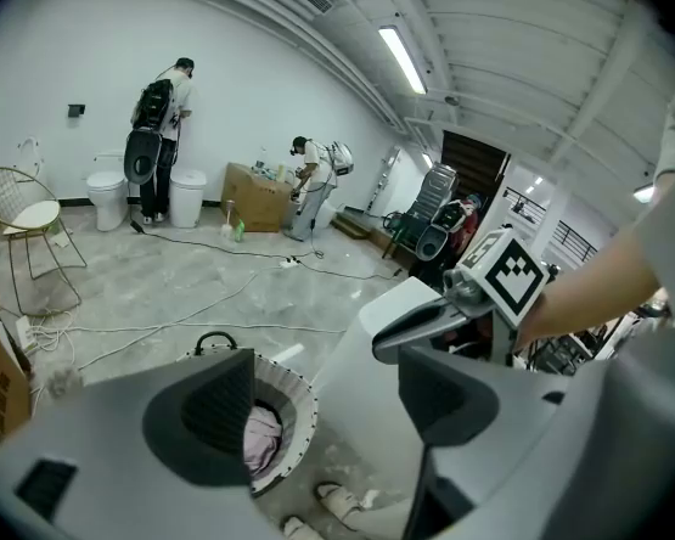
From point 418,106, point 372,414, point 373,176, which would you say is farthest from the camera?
point 373,176

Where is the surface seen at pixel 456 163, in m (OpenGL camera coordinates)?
(2.685, 2.344, -3.345)

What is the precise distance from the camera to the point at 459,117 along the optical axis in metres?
2.323

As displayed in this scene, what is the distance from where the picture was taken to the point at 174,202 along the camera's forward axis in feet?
4.342

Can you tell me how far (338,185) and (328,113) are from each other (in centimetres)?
148.8

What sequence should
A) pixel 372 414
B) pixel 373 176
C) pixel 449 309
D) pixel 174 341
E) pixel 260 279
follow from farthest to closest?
1. pixel 373 176
2. pixel 260 279
3. pixel 174 341
4. pixel 372 414
5. pixel 449 309

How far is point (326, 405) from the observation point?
2.281 feet

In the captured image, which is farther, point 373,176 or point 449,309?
point 373,176

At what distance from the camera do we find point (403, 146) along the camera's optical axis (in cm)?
443.7

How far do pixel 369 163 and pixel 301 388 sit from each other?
184.52 inches

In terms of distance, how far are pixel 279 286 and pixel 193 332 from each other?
736 millimetres

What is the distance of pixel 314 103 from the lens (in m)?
2.252

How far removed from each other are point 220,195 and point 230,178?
0.378m

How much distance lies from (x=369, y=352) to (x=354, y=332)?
77mm

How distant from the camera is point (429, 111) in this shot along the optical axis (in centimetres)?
264.0

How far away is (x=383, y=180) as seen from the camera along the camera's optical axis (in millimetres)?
4770

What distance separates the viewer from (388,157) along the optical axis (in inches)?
173.10

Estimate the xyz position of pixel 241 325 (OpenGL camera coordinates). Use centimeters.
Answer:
(-56.9, -33.5, -99.5)

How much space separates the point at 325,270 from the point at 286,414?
5.140 feet

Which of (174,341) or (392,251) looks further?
(392,251)

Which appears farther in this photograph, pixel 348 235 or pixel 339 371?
pixel 348 235

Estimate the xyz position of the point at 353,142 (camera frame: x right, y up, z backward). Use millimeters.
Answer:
(344, 2601, -3287)

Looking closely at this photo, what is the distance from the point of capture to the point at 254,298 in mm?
1225
